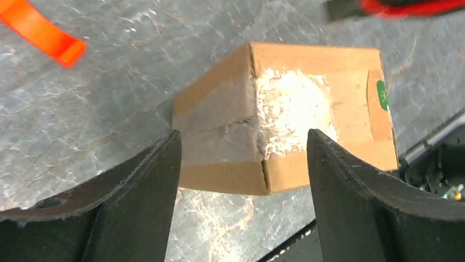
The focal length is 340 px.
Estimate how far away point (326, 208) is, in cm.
11.2
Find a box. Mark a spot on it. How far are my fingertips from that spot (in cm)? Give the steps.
Where the fingertips would meet: pixel (242, 136), depth ≈ 14.9 cm
Box: pixel (281, 89), depth ≈ 20.9 cm
Ahead = object depth - fingertip depth = 20.9 - 14.9 = 6.0 cm
Right of the fingertips ≈ 2.3 cm
Down from the fingertips ≈ -2.1 cm
Straight-line distance = sqrt(ahead^2 + right^2 + down^2) = sqrt(6.0^2 + 2.3^2 + (-2.1)^2) = 6.8 cm
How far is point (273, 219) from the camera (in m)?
0.39
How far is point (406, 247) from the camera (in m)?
0.06
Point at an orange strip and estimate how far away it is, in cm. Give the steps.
Pixel: (12, 8)
Opposite edges: (28, 41), (45, 18)
Size in pixels = sqrt((45 - 28)^2 + (41 - 18)^2) = 29 px
Actual size ≈ 2.6 cm
Depth = focal length * actual size / size in pixels = 340 * 2.6 / 29 = 30.5 cm
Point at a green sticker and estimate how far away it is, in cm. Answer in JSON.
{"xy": [382, 91], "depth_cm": 25.4}
